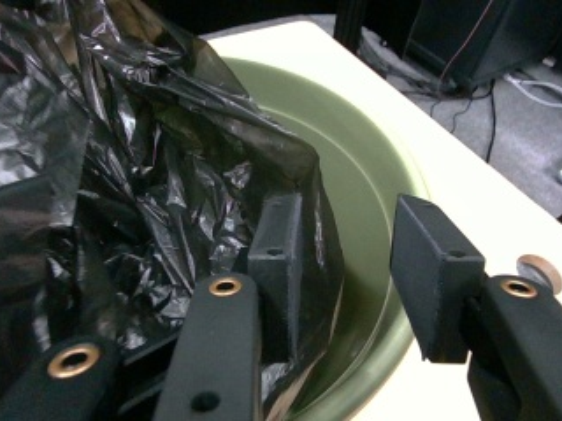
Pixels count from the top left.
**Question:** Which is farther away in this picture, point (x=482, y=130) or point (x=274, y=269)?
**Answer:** Point (x=482, y=130) lies farther out.

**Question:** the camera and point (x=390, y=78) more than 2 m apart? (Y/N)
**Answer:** N

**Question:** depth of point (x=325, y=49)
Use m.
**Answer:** The depth is 0.626 m.

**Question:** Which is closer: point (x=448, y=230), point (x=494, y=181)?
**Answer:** Point (x=448, y=230) is in front.

